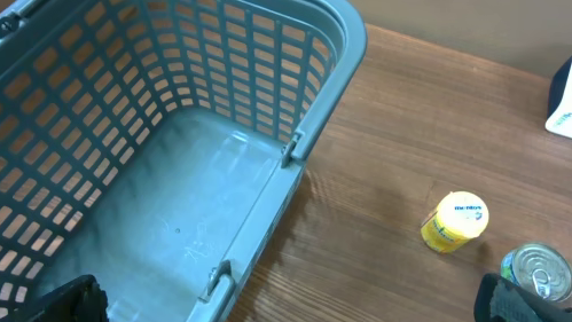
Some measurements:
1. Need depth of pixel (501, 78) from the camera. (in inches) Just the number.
25.7
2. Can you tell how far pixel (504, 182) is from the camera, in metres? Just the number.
0.555
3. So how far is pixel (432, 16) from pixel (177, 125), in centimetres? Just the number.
49.1
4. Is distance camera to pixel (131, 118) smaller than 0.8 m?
yes
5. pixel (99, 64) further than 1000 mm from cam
no
